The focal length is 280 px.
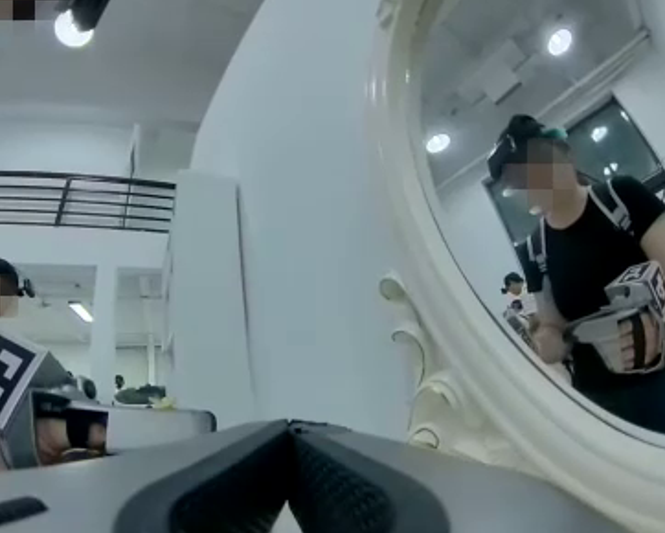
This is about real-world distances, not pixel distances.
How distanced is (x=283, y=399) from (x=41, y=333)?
5.402 metres

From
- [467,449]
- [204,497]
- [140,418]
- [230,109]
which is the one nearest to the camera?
[204,497]

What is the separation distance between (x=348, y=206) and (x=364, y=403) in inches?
13.98

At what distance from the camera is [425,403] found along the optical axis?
283 millimetres

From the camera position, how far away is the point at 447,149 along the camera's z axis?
1.130 feet

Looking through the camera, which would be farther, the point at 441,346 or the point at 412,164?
the point at 412,164

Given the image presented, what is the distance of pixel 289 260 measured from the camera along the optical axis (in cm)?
71.0

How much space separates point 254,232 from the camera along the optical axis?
0.946 m

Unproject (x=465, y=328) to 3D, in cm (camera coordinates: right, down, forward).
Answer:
(12.4, 5.5, 24.5)

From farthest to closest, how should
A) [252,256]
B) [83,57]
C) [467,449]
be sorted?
[83,57] > [252,256] > [467,449]

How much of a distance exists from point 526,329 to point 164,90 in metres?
5.392

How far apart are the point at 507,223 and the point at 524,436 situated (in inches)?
8.15

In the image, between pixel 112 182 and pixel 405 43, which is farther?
pixel 112 182

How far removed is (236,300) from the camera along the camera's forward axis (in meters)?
0.939

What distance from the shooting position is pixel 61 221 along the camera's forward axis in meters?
2.429

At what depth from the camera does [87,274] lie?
2.577 metres

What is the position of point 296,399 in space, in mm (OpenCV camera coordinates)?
(-79, 319, 613)

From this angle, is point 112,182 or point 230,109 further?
point 112,182

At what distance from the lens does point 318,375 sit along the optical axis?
55.4 cm

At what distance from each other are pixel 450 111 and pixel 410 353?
0.317 meters

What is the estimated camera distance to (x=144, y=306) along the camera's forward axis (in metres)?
3.465

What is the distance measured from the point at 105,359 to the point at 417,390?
308.7 cm

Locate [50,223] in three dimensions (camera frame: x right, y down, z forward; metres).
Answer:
(-3.368, -0.577, 2.294)
